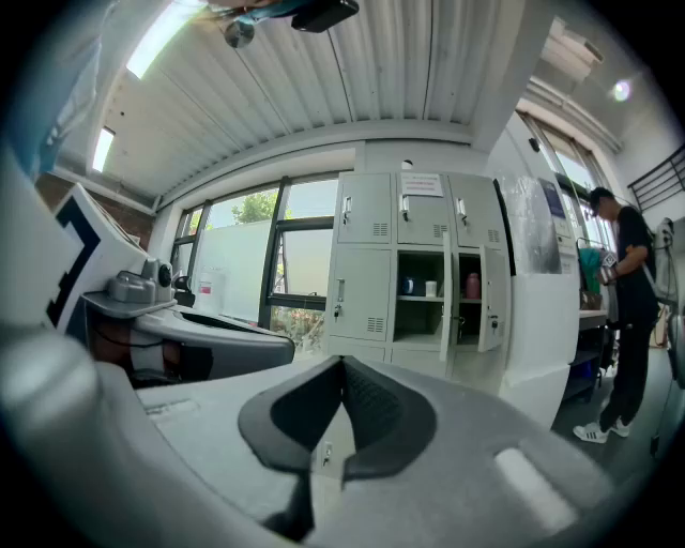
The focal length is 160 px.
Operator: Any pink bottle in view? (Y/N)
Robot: Y.
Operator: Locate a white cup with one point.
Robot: (430,287)
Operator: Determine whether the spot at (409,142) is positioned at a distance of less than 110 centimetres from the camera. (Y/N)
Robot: N.
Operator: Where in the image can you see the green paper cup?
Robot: I don't see the green paper cup anywhere in the frame.
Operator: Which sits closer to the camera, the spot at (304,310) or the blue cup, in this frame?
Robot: The blue cup.
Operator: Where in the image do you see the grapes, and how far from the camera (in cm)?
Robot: I can't tell, because I don't see any grapes.
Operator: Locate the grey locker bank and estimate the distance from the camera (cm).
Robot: (370,257), 75.6 centimetres
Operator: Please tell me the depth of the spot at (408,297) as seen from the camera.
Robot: 72.3 centimetres.
